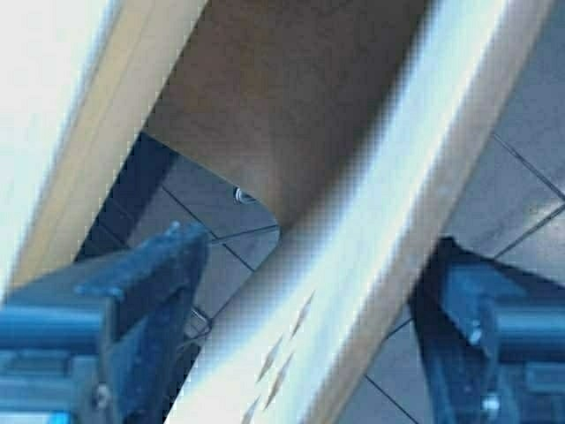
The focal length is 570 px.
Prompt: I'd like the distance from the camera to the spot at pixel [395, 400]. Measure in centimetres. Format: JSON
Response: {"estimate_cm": 112.9}

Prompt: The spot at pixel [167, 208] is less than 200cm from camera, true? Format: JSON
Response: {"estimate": true}

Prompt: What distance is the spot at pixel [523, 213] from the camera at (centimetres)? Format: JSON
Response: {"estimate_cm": 84.3}

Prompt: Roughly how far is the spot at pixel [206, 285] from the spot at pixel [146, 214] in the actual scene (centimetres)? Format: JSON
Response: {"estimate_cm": 19.0}

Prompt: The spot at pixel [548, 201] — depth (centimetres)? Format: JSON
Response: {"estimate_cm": 82.0}

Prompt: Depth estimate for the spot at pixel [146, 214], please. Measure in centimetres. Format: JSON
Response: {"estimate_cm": 116.4}

